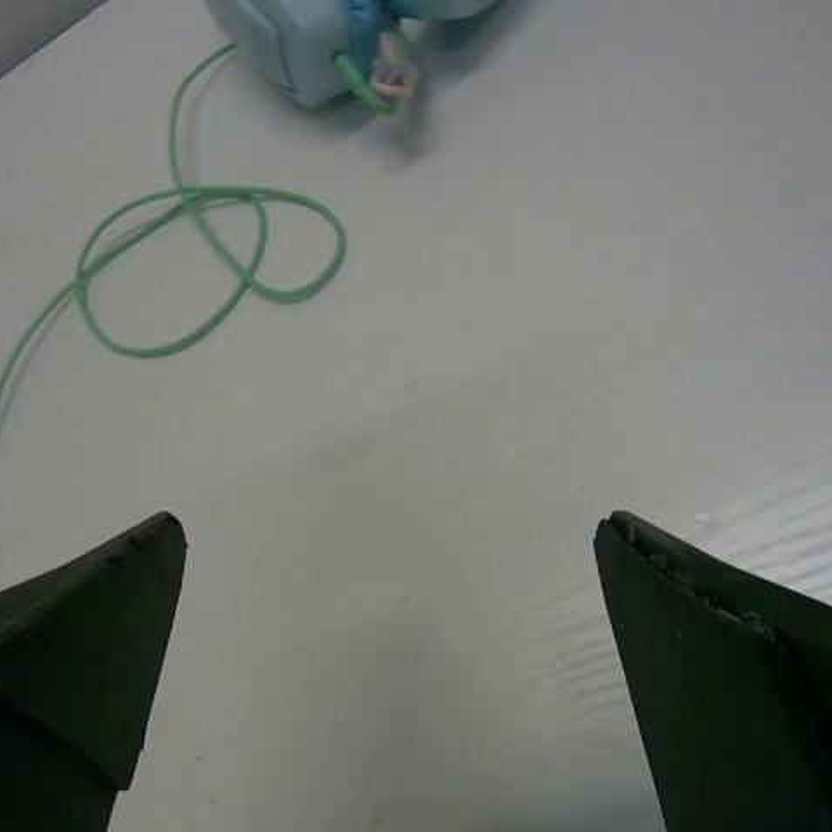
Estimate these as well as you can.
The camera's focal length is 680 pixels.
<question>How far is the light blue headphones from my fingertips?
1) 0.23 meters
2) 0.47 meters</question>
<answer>1</answer>
